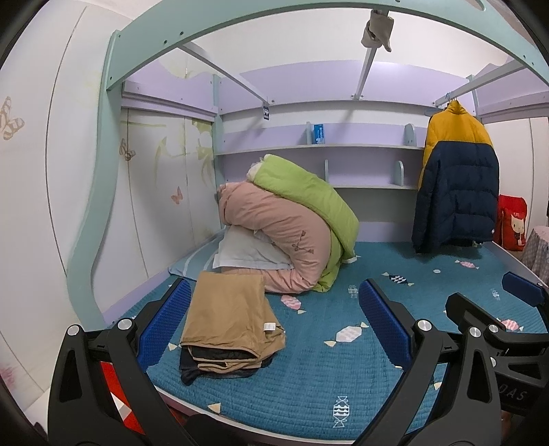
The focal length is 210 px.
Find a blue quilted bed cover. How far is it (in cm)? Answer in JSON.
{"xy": [308, 377], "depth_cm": 45.7}
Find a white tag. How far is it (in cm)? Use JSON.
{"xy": [268, 325], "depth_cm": 51.2}
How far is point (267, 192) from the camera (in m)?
0.889
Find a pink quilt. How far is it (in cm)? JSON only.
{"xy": [274, 233], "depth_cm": 85.1}
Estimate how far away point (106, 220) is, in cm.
65.4
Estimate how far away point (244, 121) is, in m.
1.324
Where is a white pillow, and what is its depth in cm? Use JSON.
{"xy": [246, 250], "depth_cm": 89.7}
